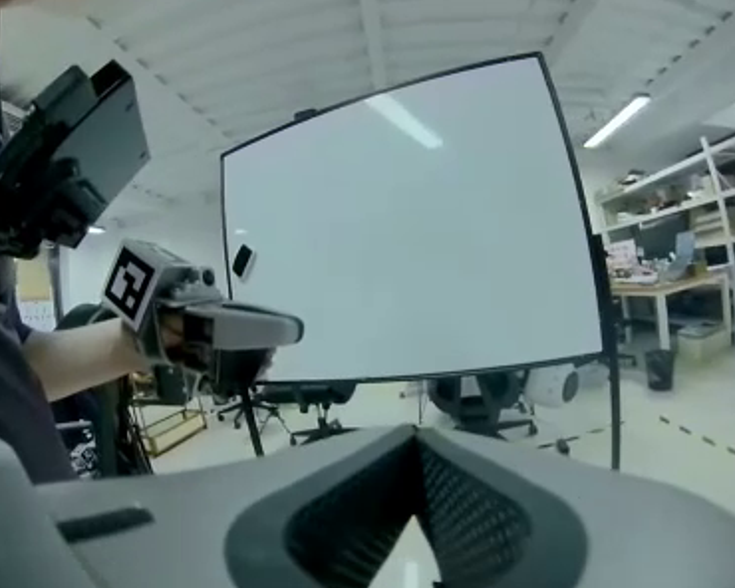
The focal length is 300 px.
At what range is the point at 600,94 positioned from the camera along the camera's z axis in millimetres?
2362

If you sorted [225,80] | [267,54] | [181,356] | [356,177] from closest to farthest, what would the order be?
[181,356] → [356,177] → [267,54] → [225,80]

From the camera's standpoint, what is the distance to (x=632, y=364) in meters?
2.09

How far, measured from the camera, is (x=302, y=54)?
6.255ft

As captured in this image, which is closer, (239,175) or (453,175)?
(453,175)

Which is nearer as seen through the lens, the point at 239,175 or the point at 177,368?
the point at 177,368

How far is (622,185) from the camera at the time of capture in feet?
9.36

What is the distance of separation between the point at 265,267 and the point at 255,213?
198mm

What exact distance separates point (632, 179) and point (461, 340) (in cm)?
397.1

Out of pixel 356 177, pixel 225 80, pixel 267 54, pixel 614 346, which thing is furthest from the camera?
pixel 225 80

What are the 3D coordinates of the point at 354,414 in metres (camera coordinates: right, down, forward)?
(-0.134, 1.094, 2.673)

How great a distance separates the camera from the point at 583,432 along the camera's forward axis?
1512 millimetres

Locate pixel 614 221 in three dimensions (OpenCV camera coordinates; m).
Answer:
(3.447, -0.990, 3.268)

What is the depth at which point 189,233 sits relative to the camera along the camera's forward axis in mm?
4196

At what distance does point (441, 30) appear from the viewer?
67.37 inches

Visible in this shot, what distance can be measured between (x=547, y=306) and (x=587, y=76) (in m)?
3.17

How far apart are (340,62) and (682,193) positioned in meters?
3.90

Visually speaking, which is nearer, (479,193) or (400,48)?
(479,193)

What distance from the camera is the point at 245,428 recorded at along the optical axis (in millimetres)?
2660

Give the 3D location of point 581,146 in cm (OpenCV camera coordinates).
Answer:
(300.1, -211.2, 330.0)

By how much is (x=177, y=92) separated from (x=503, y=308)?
294.5 centimetres

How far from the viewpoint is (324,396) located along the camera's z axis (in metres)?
1.92

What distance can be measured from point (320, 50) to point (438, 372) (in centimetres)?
239.7
